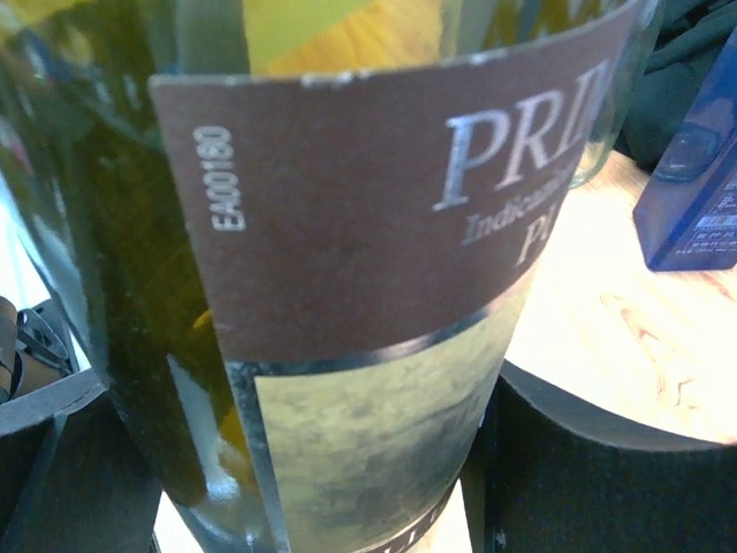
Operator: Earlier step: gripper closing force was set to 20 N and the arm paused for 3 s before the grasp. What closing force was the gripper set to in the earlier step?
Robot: 20 N
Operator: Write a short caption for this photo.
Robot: Close-up of a labelled glass bottle in a gripper
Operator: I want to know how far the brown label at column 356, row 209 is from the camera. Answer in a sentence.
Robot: The range from the camera to the brown label at column 356, row 209 is 4.6 cm.
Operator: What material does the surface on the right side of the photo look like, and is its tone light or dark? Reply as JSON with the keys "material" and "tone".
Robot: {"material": "wood", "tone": "light"}
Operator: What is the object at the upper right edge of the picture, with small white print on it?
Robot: A blue box
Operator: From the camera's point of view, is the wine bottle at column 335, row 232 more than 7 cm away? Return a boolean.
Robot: False
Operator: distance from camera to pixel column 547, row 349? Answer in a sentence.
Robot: The depth of pixel column 547, row 349 is 37.4 cm.
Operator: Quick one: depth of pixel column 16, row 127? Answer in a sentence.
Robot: Seen from the camera, pixel column 16, row 127 lies at a depth of 4.3 cm.
